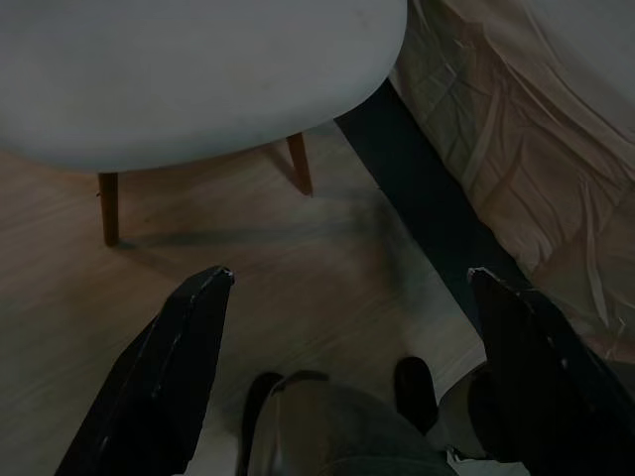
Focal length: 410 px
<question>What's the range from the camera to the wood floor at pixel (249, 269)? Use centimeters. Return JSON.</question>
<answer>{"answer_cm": 72.3}</answer>
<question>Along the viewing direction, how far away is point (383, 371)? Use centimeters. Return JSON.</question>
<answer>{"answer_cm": 71.2}</answer>
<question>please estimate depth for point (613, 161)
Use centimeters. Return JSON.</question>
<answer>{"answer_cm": 42.8}</answer>
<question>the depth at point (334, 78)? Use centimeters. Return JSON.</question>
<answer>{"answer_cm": 39.0}</answer>
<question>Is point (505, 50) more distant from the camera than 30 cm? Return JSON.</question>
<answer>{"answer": true}</answer>
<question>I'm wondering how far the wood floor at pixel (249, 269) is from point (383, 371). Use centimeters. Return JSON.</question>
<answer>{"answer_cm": 30.2}</answer>
